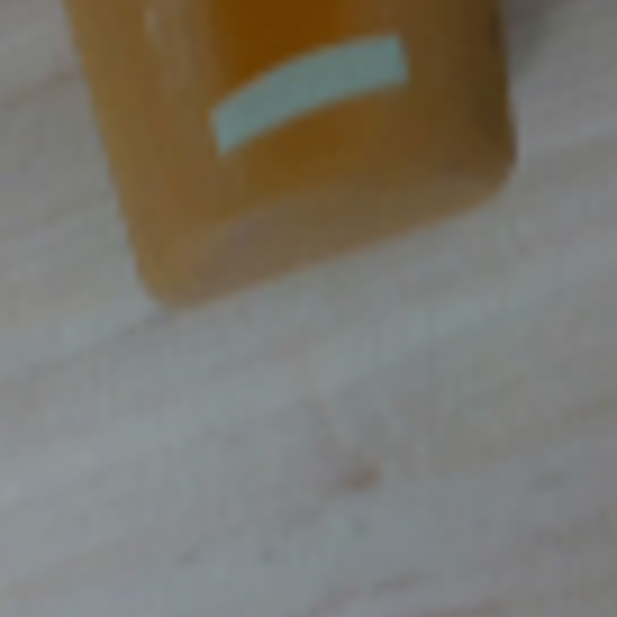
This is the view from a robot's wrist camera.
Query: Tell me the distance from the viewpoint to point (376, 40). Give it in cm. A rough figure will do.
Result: 11 centimeters
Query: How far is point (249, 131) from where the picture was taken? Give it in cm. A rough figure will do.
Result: 11 centimeters
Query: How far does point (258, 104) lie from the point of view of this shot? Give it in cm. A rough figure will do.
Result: 11 centimeters
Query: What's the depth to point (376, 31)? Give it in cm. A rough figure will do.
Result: 11 centimeters
